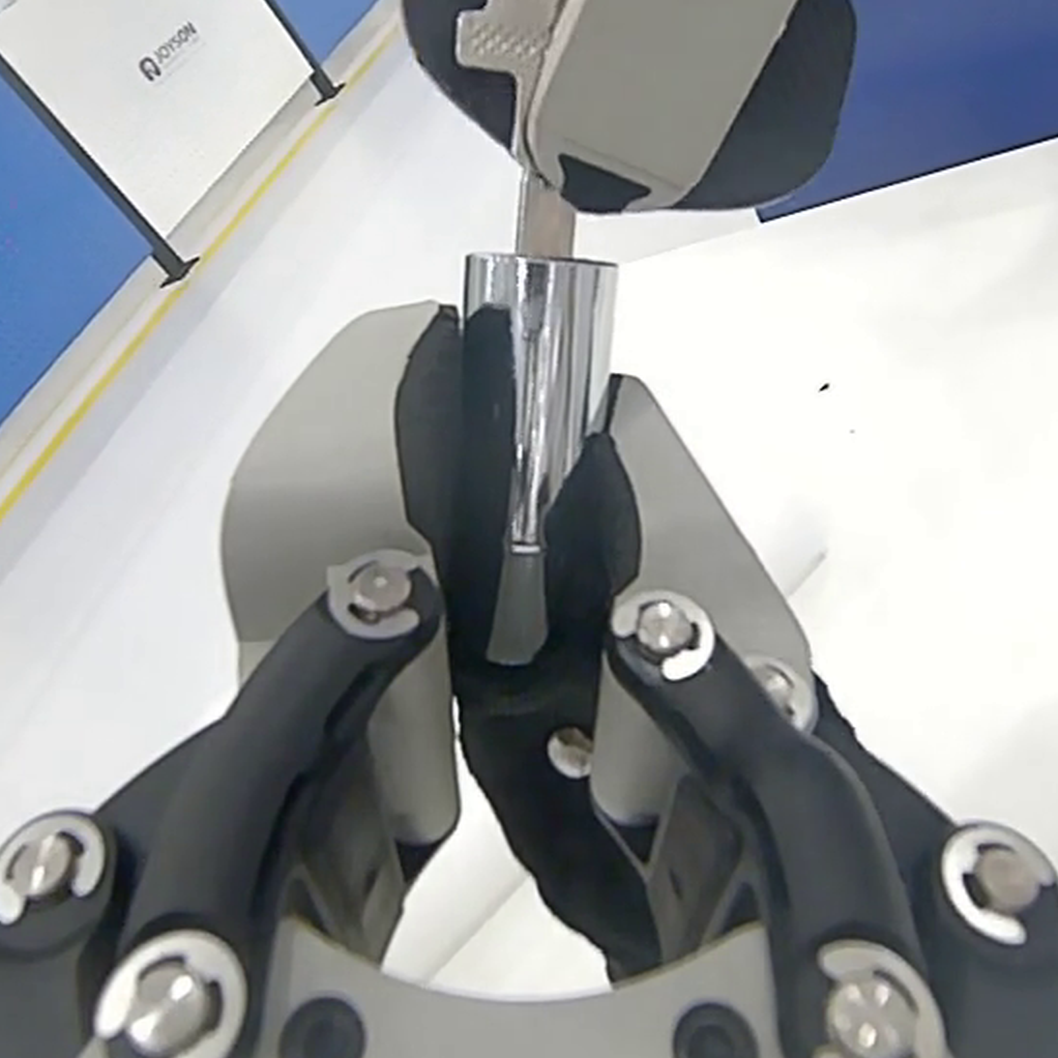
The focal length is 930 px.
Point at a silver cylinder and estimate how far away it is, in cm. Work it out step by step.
Position in the image: (556, 304)
Edge pixels: (515, 665), (541, 257)
Size in pixels = √((541 - 515)² + (665 - 257)²) = 409 px
Real size ≈ 4.7 cm
Depth = focal length × real size / size in pixels = 930 × 4.7 / 409 = 10.7 cm
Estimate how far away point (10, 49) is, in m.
3.183
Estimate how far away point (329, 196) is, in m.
3.370
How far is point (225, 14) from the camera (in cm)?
404.8
